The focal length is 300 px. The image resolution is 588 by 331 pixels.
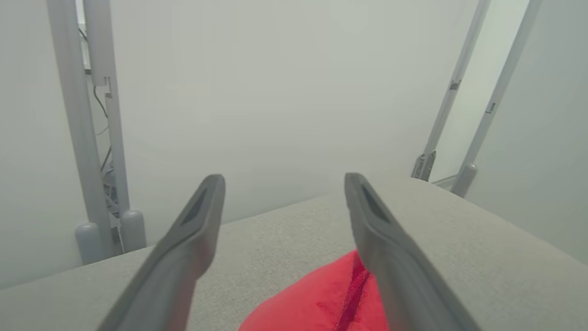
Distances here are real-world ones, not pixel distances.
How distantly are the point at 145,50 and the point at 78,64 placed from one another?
0.324ft

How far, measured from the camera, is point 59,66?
41.8 cm

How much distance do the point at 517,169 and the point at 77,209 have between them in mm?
1159

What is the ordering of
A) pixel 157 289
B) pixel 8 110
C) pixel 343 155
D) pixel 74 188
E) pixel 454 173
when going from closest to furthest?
pixel 157 289
pixel 8 110
pixel 74 188
pixel 343 155
pixel 454 173

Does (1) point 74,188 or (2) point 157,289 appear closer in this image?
(2) point 157,289

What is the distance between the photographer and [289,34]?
60.4 centimetres

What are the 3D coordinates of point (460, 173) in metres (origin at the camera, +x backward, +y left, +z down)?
(-1.063, -0.592, 0.029)

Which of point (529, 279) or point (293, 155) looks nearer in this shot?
point (529, 279)

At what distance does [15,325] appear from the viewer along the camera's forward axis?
240mm

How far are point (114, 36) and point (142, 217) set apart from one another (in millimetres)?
351

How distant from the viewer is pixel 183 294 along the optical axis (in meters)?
0.071

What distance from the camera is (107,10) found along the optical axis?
16.78 inches

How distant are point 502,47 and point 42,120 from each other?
116.7cm

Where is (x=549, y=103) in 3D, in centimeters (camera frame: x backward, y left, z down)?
(-83.6, -73.2, -17.8)

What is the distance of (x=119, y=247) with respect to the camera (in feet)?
1.970

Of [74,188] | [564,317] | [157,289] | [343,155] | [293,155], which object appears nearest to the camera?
[157,289]

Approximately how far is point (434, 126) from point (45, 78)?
1.057 m

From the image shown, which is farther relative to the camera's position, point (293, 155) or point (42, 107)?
point (293, 155)

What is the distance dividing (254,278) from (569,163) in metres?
0.964

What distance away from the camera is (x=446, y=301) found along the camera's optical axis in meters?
0.061

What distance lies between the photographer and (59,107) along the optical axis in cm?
43.9

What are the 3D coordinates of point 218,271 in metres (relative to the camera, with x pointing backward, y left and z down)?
(-0.330, 0.082, 0.116)

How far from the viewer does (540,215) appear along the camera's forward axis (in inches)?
35.20
